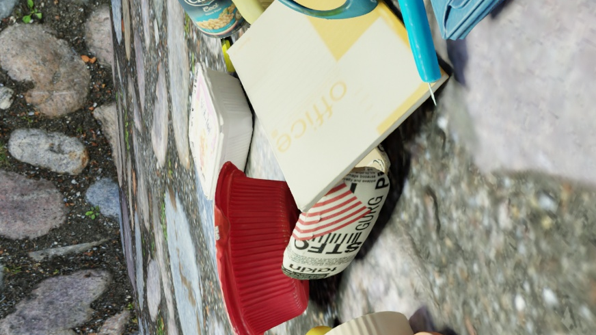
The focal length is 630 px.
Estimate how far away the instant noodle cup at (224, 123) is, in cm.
89.9
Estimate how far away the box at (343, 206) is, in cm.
54.0
